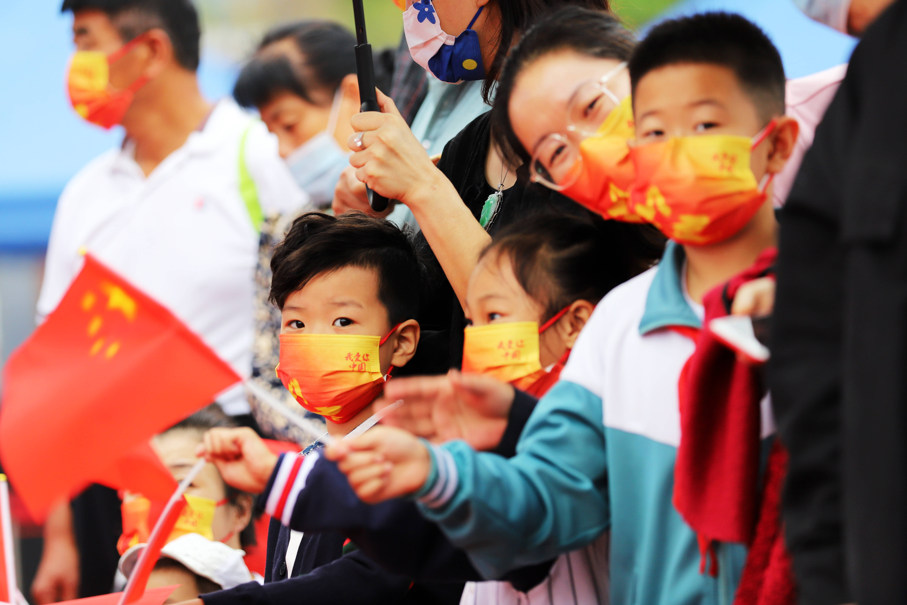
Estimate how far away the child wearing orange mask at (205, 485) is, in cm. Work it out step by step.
Endpoints: (218, 404), (125, 576)
True size ≈ 21.2 cm
Size in the image = √((218 − 125)² + (576 − 404)²) = 196 px
Focal length ≈ 4880 px
Depth = focal length × true size / size in the image = 4880 × 21.2 / 196 = 527.8 cm
